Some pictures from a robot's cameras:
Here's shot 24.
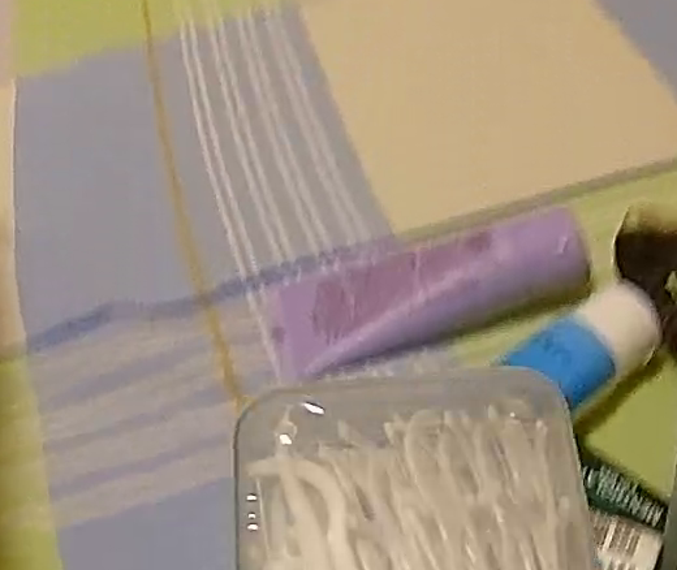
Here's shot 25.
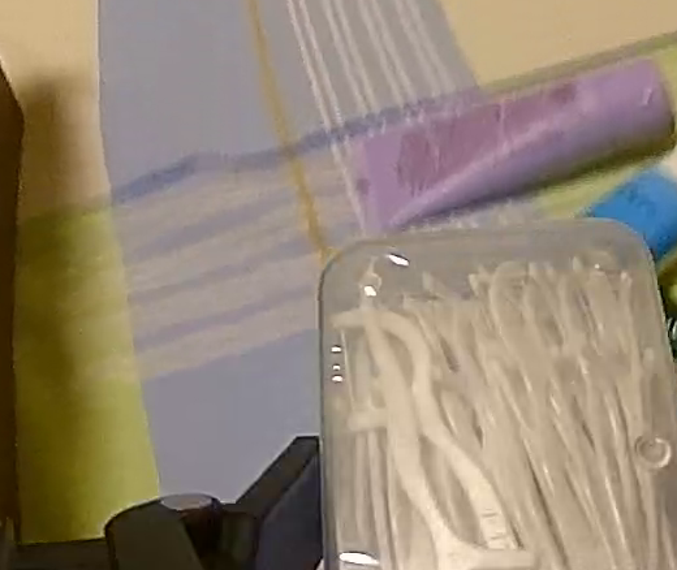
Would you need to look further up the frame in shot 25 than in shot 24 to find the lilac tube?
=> yes
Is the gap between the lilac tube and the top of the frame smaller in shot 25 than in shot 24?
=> yes
